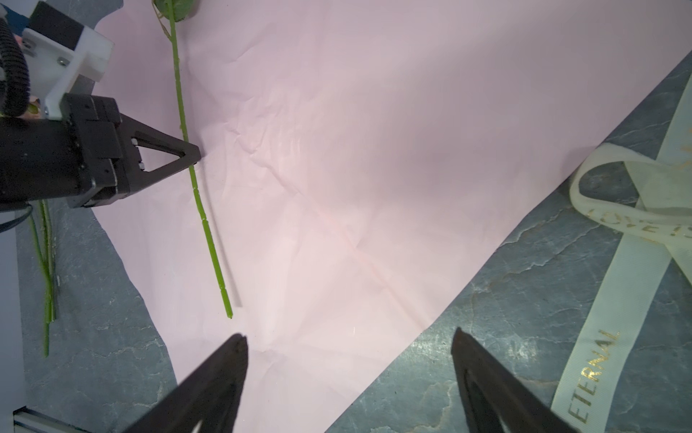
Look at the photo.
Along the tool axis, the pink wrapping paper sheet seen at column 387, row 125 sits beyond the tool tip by 0.155 metres.
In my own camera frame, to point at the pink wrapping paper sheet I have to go up.
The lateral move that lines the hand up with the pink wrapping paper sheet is 0.036 metres right.
